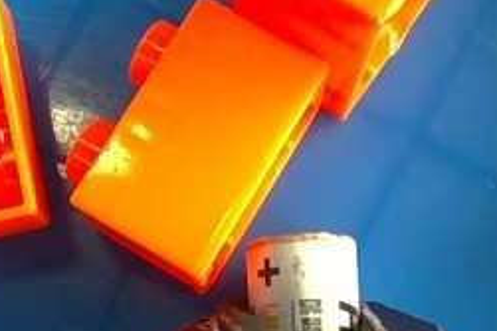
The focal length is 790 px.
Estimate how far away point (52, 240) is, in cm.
11.9
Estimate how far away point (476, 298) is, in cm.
11.8
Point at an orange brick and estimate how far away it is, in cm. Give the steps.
Position in the image: (187, 163)
Edges: (135, 248), (273, 37)
Size in the image = sqrt((273 - 135)^2 + (248 - 37)^2) = 252 px
Actual size ≈ 3.3 cm
Distance = focal length * actual size / size in the image = 790 * 3.3 / 252 = 10.3 cm
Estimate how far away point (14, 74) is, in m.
0.112
